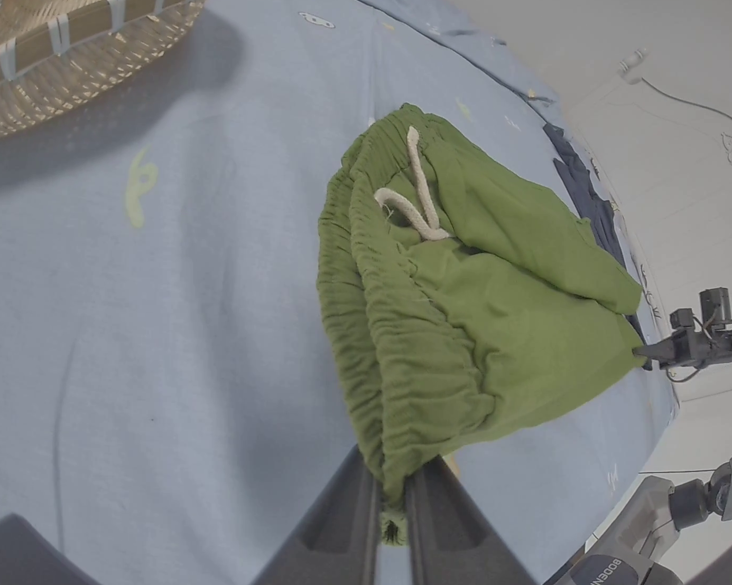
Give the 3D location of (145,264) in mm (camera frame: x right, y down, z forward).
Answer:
(-103, -14, 109)

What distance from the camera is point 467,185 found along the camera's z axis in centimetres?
18.3

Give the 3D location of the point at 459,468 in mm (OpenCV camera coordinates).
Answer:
(54, 106, 140)

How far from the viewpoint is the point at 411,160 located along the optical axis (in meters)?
0.169

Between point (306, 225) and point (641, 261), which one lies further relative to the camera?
point (641, 261)

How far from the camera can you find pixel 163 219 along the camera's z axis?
119mm

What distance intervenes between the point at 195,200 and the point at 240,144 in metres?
0.052

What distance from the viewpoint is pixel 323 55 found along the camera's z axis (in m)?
0.240

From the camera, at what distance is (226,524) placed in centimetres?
8.3

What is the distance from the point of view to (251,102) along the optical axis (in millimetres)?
172

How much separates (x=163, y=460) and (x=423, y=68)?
1.711 ft

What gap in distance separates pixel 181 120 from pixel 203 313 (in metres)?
0.130

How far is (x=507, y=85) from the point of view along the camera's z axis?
59.2cm

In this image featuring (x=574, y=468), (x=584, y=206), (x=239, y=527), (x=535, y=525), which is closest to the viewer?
(x=239, y=527)

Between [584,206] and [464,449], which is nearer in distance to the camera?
[464,449]

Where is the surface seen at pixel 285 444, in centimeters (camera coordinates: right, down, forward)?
(-3.7, 6.6, 10.9)

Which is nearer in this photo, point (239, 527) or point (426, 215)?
point (239, 527)

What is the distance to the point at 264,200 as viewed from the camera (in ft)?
0.491

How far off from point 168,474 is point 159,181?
141 millimetres

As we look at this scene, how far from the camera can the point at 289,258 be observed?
0.144 metres

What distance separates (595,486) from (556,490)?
0.329ft

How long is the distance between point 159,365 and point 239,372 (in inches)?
1.36

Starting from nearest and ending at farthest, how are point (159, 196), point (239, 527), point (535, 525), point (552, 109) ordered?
point (239, 527)
point (159, 196)
point (535, 525)
point (552, 109)
